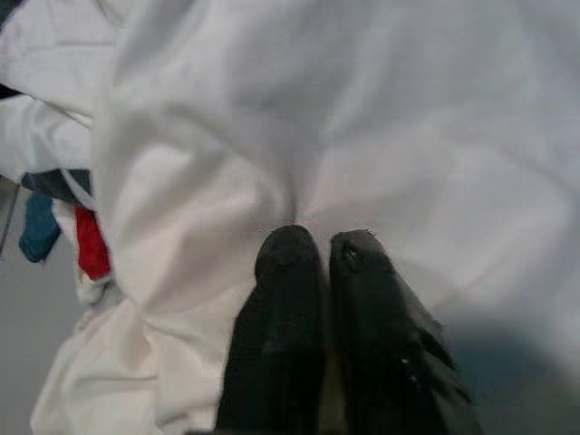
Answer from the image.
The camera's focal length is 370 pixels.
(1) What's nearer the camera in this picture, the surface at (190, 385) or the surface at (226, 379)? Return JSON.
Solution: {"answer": "surface at (226, 379)"}
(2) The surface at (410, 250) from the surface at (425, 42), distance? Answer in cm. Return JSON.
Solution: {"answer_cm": 6.0}
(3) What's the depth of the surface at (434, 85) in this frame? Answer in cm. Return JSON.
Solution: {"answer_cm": 10.5}
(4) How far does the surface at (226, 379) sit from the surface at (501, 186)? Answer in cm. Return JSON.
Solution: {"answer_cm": 8.0}
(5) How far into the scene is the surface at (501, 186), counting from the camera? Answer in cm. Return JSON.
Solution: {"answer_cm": 9.3}
